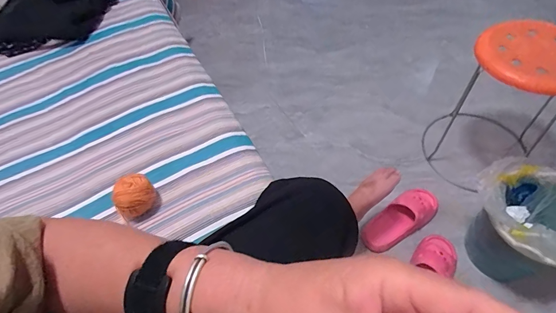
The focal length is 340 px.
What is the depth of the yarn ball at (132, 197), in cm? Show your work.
Edge pixels: (115, 208), (152, 184)
Physical size ~ 7.4 cm
Size in pixels = sqrt((152 - 115)**2 + (208 - 184)**2) = 44 px
Distance from the camera = focal length * physical size / size in pixels = 340 * 7.4 / 44 = 57.2 cm
